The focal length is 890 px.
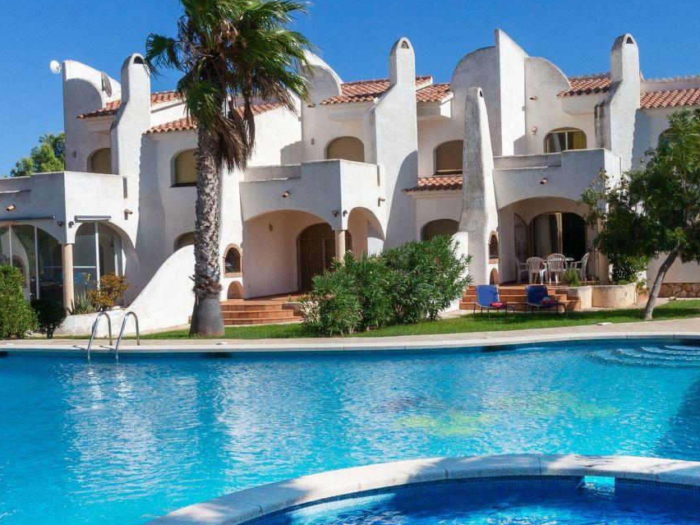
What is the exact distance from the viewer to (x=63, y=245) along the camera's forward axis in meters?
26.6

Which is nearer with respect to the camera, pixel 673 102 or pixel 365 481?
pixel 365 481

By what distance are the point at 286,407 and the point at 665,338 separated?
24.8 ft

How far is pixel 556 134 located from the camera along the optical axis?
30.0 m

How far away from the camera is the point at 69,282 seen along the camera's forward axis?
86.6 feet

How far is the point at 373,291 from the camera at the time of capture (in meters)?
20.1

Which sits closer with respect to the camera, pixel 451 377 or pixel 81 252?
pixel 451 377

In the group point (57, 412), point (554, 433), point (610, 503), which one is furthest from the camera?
point (57, 412)

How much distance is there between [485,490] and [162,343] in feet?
44.4

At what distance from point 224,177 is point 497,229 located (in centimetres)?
851

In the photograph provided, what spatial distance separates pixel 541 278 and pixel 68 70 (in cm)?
1775

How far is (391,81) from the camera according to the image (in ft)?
93.5

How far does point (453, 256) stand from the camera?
72.8 ft

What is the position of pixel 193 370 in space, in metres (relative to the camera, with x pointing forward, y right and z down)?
(16.71, -2.72, 1.99)

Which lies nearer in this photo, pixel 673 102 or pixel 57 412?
pixel 57 412

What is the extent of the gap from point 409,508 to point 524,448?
2.35 metres

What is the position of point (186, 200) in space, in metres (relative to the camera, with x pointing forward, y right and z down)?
(29.24, -4.88, -1.84)

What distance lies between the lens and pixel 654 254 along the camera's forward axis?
20784mm

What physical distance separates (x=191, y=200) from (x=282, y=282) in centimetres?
391

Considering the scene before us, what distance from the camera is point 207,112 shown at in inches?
858

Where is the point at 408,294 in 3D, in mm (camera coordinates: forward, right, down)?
(21023, 1461, 777)

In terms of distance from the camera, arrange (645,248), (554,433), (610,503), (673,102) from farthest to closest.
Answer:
(673,102) → (645,248) → (554,433) → (610,503)

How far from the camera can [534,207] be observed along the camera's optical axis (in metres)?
29.2
